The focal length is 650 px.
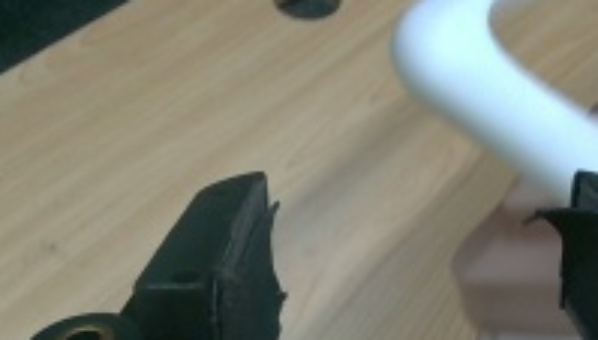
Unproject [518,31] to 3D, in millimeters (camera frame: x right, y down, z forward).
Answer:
(162, -101, 475)

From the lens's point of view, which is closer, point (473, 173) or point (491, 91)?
point (491, 91)

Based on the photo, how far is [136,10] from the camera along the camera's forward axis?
485 mm

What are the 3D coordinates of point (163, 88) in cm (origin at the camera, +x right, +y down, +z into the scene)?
(-8.4, -5.0, 43.7)

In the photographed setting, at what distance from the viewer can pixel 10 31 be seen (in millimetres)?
1440

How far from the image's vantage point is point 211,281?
8.1 cm

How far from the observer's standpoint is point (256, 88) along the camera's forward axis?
438 millimetres

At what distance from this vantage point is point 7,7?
1483mm

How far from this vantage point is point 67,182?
39.1 centimetres

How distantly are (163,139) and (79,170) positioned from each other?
0.051 meters

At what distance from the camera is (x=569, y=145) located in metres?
0.165

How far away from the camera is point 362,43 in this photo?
0.466 metres

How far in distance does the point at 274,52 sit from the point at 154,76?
3.17 inches

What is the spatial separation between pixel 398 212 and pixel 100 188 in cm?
17.1

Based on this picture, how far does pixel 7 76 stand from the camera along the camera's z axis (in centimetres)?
44.3

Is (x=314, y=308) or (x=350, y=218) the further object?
(x=350, y=218)

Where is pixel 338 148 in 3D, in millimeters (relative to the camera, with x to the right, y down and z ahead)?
(25, -12, 407)

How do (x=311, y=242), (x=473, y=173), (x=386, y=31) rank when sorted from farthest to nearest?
(x=386, y=31) > (x=473, y=173) > (x=311, y=242)

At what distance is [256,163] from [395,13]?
170mm

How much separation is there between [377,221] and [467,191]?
0.060 m

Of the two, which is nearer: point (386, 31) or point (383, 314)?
point (383, 314)

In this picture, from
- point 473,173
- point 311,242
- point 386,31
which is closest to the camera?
point 311,242

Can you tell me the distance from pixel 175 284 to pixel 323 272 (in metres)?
0.275
